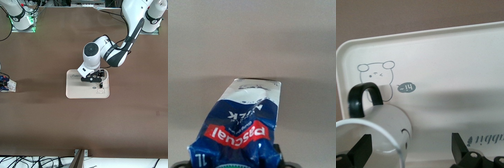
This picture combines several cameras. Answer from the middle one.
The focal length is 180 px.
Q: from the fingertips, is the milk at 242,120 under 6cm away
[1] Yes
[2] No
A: 1
